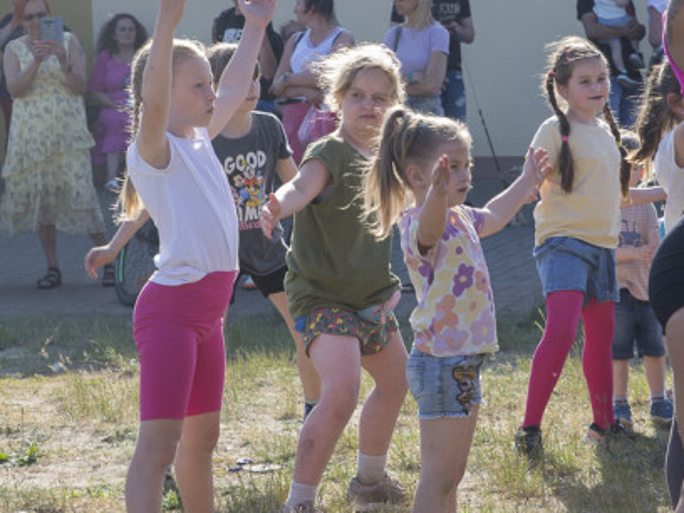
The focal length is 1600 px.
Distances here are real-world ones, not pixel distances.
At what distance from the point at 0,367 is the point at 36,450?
1770mm

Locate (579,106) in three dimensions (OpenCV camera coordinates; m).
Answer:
(0.88, -0.56, 5.87)

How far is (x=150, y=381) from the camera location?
464 cm

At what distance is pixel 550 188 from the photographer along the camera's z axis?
608cm

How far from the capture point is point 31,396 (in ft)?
25.3

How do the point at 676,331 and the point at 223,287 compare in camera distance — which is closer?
the point at 676,331

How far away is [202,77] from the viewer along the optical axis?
4804mm

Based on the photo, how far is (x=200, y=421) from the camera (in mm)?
4862

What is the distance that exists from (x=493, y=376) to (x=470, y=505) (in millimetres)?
1960

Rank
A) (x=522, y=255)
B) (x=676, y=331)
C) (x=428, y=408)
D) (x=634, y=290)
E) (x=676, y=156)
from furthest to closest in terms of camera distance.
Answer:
1. (x=522, y=255)
2. (x=634, y=290)
3. (x=676, y=156)
4. (x=428, y=408)
5. (x=676, y=331)

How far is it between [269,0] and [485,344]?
4.17 ft

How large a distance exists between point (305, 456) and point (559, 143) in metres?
1.54

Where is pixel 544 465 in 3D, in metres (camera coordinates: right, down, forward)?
(0.77, 0.79, 6.06)

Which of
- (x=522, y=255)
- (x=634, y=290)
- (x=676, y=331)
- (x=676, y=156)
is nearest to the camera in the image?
(x=676, y=331)

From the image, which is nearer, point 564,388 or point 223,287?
point 223,287

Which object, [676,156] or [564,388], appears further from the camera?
[564,388]

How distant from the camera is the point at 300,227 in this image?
5494 mm

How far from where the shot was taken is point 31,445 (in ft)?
22.4

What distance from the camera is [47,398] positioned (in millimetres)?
7672

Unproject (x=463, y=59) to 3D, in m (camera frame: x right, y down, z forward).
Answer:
(1.13, -1.84, 14.84)

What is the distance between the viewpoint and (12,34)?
1129 cm

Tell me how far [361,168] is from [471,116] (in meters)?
9.62

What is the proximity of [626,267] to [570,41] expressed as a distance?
1.06 metres
